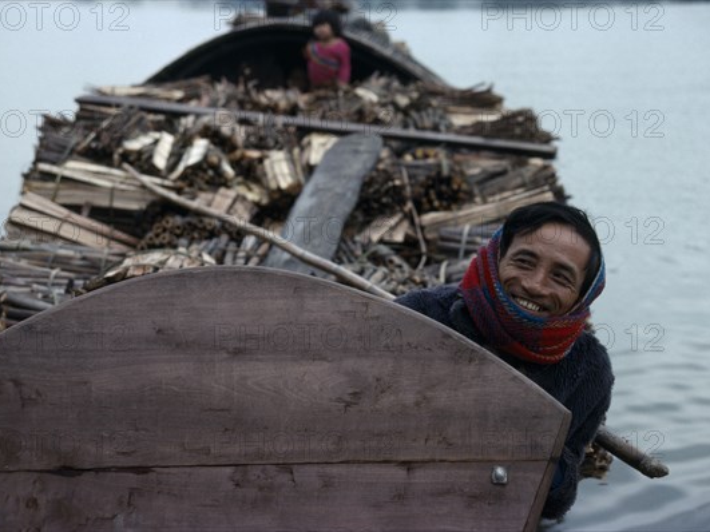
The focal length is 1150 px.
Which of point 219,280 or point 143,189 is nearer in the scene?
point 219,280

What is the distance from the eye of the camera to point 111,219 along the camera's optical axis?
6.25m

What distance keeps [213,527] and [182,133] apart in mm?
4941

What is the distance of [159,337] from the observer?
2.42 m

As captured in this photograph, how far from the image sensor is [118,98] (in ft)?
27.4

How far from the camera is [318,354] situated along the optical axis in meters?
2.46

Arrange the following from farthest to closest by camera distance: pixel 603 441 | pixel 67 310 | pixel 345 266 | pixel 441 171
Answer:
pixel 441 171 > pixel 345 266 > pixel 603 441 > pixel 67 310

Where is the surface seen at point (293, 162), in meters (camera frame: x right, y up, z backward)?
(-0.37, 0.62, -6.87)

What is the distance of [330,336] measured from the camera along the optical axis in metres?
2.45

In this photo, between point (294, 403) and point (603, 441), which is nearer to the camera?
point (294, 403)

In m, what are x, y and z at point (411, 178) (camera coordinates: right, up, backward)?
(0.33, 0.52, -6.77)

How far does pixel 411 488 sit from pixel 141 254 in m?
2.90

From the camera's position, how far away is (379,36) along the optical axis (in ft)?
40.9

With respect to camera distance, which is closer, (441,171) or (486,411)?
(486,411)

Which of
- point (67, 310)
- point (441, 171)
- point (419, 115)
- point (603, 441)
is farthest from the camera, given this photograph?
point (419, 115)

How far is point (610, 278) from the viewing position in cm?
1029

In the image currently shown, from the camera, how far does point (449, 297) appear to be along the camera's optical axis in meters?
3.23

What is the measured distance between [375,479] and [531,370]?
74 cm

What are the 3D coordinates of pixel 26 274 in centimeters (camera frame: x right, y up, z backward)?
(-146, -4, -509)

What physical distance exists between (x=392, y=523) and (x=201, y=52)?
9437 mm

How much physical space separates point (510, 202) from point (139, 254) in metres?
2.32

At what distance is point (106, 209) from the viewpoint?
6250 mm

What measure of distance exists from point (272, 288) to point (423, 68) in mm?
8983
